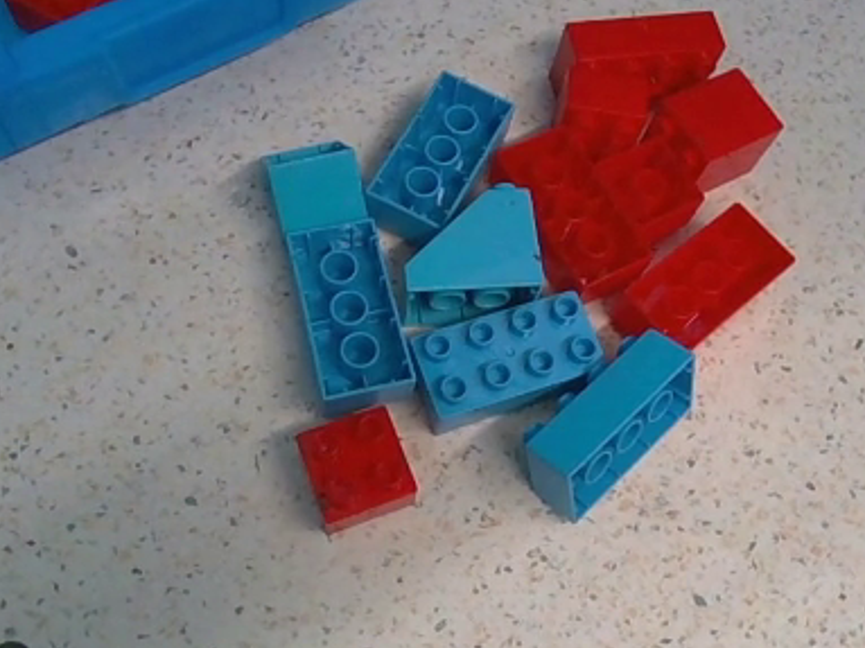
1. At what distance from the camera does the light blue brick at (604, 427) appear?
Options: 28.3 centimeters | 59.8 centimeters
28.3 centimeters
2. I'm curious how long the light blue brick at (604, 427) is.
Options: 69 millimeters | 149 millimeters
69 millimeters
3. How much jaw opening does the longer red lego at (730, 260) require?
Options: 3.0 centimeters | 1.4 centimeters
3.0 centimeters
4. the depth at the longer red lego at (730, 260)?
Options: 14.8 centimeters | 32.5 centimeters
32.5 centimeters
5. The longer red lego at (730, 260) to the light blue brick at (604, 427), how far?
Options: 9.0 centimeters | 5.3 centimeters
9.0 centimeters
